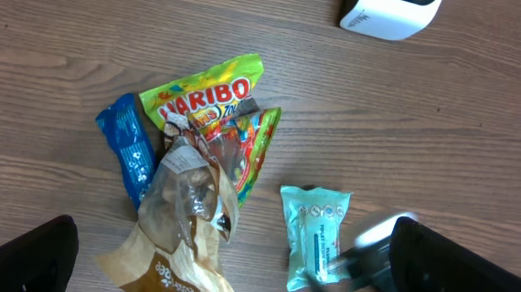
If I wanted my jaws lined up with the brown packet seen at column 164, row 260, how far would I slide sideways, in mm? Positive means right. -59
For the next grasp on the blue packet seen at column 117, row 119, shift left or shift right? left
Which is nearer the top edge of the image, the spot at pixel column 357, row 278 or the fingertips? the fingertips
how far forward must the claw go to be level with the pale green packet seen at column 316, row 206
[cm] 20.6
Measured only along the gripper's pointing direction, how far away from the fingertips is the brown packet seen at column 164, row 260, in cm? 12.1
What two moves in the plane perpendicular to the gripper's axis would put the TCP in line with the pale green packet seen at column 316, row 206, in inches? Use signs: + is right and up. 4.1, -6.6
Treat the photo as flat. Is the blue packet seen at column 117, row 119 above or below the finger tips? above
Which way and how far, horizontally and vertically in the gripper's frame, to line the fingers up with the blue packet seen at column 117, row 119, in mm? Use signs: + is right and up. -115, -53
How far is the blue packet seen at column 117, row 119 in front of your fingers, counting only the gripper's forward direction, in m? 0.207
